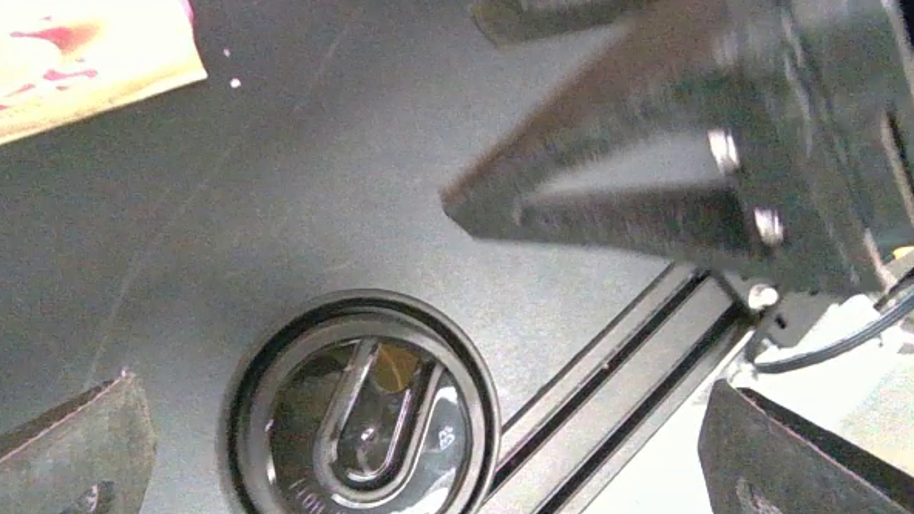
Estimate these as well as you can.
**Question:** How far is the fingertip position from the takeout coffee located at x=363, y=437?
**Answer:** 9.2 centimeters

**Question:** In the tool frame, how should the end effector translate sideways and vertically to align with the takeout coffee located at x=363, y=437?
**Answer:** left: 2.0 centimeters, down: 6.7 centimeters

